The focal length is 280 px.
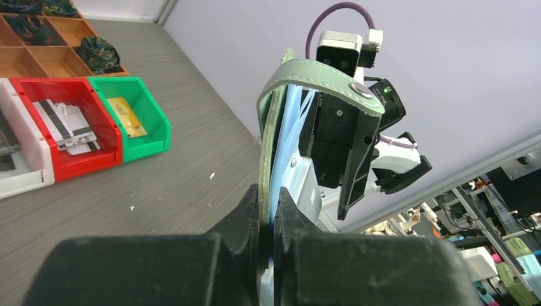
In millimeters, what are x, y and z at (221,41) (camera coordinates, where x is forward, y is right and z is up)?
(927, -164, 384)

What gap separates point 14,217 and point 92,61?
354 mm

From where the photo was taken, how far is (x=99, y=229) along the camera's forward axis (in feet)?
1.583

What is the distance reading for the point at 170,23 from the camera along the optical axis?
38.61 inches

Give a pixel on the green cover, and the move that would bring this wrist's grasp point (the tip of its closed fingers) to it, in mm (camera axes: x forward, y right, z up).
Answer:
(274, 127), offset (-46, 4, 28)

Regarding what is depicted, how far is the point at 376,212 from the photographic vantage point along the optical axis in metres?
0.921

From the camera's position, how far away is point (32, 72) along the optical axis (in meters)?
0.534

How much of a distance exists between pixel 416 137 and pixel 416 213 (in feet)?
2.353

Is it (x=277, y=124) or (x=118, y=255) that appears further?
(x=277, y=124)

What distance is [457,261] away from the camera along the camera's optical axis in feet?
0.105

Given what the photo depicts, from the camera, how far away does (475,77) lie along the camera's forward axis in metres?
0.687

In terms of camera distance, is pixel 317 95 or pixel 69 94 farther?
pixel 69 94

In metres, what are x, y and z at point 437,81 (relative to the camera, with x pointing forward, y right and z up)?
(0.724, 0.442, 0.193)

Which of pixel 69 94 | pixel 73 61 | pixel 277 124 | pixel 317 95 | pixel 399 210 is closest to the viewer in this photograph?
pixel 277 124

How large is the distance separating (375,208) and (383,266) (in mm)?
967

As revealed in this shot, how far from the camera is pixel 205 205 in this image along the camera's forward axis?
667mm

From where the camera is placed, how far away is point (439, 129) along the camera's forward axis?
75.8cm

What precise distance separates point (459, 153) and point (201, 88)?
80.1cm
